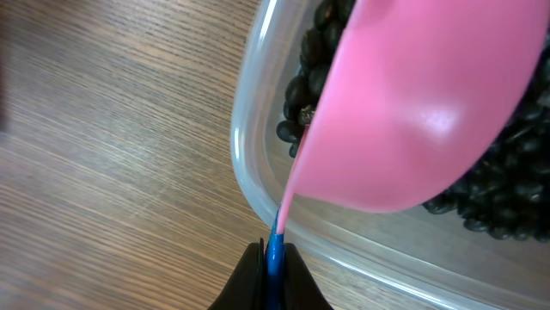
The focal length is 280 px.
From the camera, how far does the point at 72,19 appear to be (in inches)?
5.95

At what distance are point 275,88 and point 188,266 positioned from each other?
0.15 meters

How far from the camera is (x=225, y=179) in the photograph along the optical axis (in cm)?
17.7

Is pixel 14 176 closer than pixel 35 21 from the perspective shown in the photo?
No

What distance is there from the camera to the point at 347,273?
0.627 feet

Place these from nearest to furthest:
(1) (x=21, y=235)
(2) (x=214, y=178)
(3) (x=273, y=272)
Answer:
(3) (x=273, y=272) → (2) (x=214, y=178) → (1) (x=21, y=235)

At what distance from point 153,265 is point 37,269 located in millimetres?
116

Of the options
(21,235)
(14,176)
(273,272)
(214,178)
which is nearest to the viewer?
(273,272)

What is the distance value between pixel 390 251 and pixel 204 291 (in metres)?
0.14

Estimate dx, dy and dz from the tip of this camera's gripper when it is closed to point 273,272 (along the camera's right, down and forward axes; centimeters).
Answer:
(0.1, -0.2, -1.8)

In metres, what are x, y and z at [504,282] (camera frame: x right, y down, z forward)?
(0.148, 0.081, 0.175)

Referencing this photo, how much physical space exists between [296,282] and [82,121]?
0.575ft

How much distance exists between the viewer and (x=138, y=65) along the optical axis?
15.6 centimetres

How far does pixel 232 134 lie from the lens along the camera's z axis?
162mm

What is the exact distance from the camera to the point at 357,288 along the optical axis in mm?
195

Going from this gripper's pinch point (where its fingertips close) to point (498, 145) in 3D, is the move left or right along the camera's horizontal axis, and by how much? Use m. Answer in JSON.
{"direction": "right", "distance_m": 0.099}

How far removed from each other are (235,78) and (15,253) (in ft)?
0.83

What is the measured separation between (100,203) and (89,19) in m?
0.12

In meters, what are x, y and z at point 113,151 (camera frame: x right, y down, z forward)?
(-0.104, -0.002, 0.181)

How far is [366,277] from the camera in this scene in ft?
0.62

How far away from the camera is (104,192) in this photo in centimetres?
19.6

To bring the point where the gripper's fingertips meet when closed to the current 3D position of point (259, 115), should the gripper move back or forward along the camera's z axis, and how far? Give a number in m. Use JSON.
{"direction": "forward", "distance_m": 0.061}

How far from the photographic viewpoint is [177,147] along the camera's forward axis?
0.17 meters

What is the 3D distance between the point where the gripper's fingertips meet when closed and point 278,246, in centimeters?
1.8

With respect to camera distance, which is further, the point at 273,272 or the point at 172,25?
the point at 172,25

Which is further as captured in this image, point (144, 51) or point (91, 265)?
point (91, 265)

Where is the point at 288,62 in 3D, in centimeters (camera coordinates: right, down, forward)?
(0.8, -4.7, 14.2)
